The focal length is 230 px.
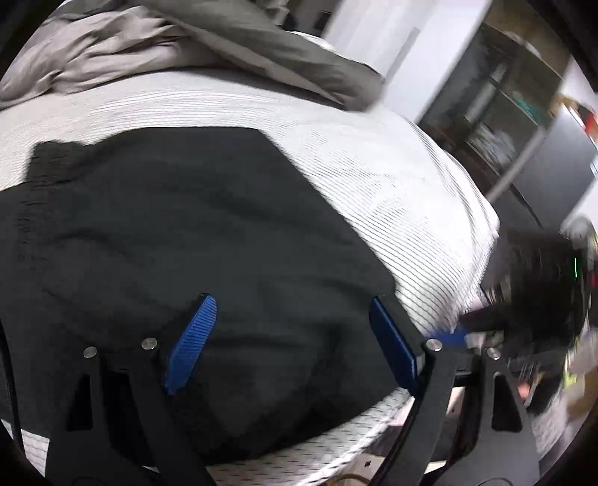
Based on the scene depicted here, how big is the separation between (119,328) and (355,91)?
71.2 centimetres

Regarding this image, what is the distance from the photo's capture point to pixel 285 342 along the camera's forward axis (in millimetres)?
139

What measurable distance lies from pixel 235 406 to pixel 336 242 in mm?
160

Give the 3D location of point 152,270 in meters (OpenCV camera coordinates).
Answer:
(-0.094, 0.021, 0.134)

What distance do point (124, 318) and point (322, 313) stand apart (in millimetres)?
137

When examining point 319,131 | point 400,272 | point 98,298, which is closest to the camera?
point 98,298

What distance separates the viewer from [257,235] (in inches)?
7.31

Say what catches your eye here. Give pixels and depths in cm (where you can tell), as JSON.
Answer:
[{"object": "black pants", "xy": [194, 239], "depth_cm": 16.3}, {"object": "rumpled grey duvet", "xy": [187, 49]}, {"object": "white honeycomb mattress", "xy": [392, 180], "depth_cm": 38.5}]

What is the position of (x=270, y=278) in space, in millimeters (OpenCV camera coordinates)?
(-15, 28, 164)

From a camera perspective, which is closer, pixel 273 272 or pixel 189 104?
pixel 273 272

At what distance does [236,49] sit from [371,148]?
0.401 metres

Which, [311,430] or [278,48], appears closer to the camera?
[311,430]

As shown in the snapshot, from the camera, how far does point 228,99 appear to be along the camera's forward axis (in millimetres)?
382

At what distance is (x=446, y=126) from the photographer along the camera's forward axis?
58.12 inches

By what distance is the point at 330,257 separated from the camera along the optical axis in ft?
0.646

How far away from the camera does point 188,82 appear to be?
0.391 m

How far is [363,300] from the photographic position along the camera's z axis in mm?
178

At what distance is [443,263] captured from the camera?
270 mm
